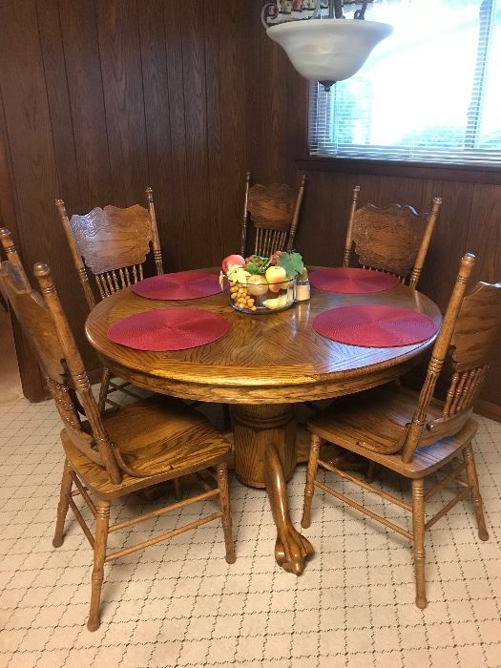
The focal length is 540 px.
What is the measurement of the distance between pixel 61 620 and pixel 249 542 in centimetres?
64

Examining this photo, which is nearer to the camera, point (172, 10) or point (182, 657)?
point (182, 657)

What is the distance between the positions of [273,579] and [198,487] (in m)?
0.56

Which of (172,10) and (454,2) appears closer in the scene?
(454,2)

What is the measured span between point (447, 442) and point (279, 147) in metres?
2.17

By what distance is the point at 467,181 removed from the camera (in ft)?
7.98

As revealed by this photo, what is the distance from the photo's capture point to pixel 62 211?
2340 millimetres

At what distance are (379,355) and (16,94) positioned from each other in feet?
6.83

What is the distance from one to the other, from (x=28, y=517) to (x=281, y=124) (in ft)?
8.09

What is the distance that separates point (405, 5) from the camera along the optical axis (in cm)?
250

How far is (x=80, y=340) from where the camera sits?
2.99 m

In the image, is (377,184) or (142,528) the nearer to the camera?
(142,528)

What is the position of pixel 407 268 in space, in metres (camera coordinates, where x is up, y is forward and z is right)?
(0.29, 2.40, 0.69)

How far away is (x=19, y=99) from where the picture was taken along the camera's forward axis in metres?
2.51

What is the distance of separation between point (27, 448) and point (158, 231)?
4.54 feet

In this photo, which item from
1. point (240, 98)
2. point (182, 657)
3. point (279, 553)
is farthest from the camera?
point (240, 98)

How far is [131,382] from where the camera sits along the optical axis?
158cm

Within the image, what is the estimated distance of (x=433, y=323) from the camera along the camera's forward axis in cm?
175

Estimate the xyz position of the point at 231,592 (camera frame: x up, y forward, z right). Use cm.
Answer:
(-82, 172, -6)

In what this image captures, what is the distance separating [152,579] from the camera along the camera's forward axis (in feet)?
5.82

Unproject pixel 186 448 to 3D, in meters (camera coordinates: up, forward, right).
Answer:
(-0.35, 1.68, -0.20)

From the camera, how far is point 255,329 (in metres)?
1.74

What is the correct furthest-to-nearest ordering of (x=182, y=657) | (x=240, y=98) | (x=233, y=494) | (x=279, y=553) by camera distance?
(x=240, y=98) → (x=233, y=494) → (x=279, y=553) → (x=182, y=657)
